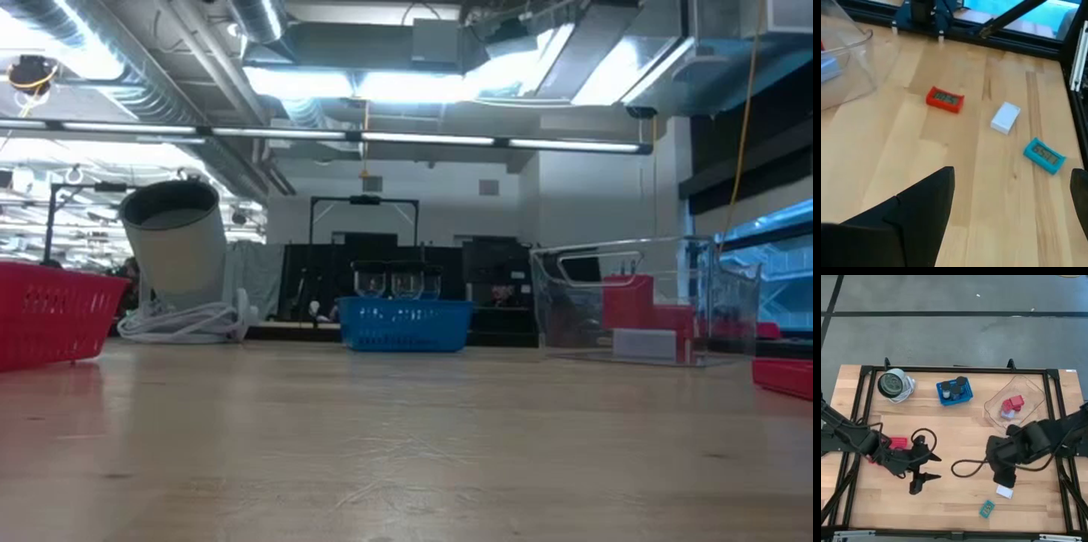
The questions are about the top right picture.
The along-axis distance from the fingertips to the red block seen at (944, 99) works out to 34 centimeters.
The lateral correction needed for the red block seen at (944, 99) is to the left.
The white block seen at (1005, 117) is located 33 centimeters from the end effector's fingertips.
